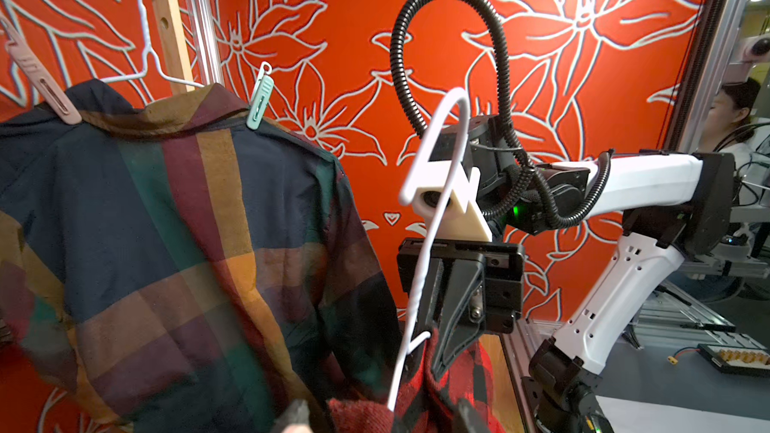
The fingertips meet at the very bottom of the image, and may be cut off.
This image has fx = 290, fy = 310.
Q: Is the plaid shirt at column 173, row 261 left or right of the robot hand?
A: left
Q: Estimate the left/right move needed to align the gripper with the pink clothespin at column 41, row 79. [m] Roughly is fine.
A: left 0.28
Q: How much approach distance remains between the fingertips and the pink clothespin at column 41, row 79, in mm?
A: 205
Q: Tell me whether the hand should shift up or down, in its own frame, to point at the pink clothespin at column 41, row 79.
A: up
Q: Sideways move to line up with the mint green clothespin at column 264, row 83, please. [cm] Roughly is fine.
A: left 14
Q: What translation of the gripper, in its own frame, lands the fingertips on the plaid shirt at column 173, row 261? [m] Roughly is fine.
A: left 0.23, down 0.07 and forward 0.22
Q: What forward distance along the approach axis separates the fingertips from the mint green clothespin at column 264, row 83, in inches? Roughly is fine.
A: 12
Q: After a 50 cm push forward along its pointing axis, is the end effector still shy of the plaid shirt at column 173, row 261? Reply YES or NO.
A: NO
